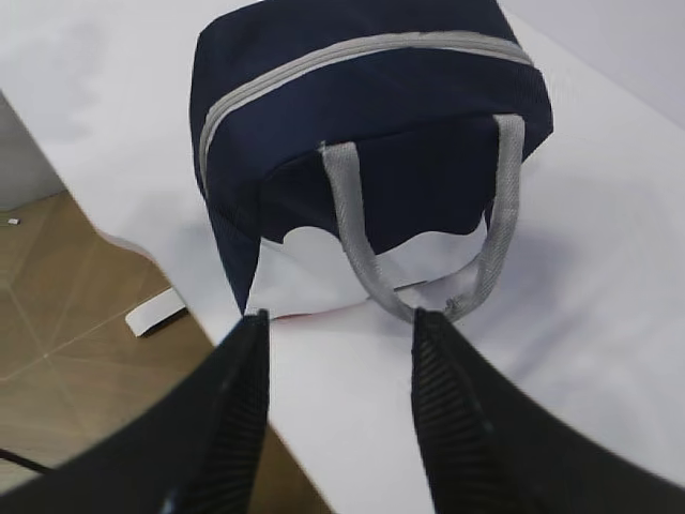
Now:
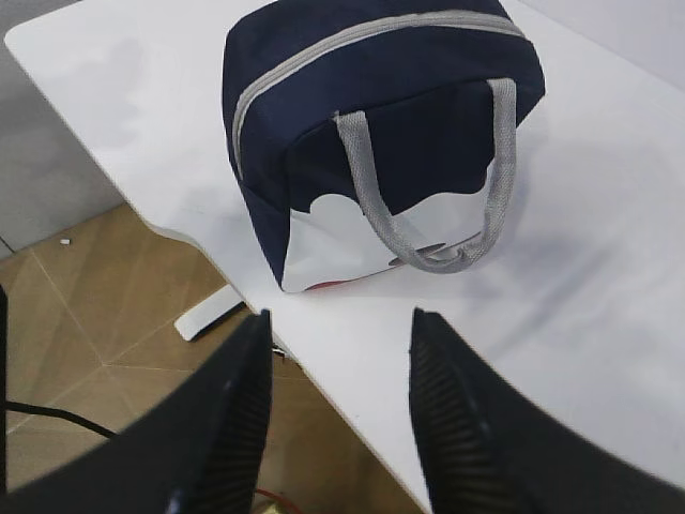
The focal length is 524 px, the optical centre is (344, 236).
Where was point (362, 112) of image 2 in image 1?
[352, 144]
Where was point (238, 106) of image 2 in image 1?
[207, 120]
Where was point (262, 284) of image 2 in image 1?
[222, 310]
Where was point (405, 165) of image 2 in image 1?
[394, 202]
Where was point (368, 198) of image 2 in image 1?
[351, 238]
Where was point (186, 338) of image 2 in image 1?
[136, 334]
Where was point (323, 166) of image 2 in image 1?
[303, 198]
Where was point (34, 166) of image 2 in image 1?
out of view
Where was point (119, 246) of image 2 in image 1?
[71, 230]
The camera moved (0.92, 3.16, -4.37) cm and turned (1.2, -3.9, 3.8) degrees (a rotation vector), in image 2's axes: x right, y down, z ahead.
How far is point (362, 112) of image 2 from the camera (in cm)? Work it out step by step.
Match in image 1: (352, 144)
Lens distortion: small
Corrected for the turn = (352, 144) rotated by (-1.2, 3.9, -3.8) degrees = (382, 154)
Shift in y = 154 - 112 = 42 px
Pixels from centre = 154 - 236 = -82 px
Depth = (focal length × move down - pixels from centre × move ahead) / shift = (524 × 3.16 - (-82) × (-4.37)) / 42 = (1655.84 - 358.34) / 42 = 1297.5 / 42 = 30.9 cm
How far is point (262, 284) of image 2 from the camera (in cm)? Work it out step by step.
Match in image 1: (222, 310)
Lens distortion: small
Corrected for the turn = (222, 310) rotated by (-1.2, 3.9, -3.8) degrees = (264, 327)
Shift in y = 327 - 284 = 43 px
Pixels from centre = 327 - 236 = 91 px
Depth = (focal length × move down - pixels from centre × move ahead) / shift = (524 × 3.16 - 91 × (-4.37)) / 43 = (1655.84 - (-397.67)) / 43 = 2053.51 / 43 = 47.8 cm
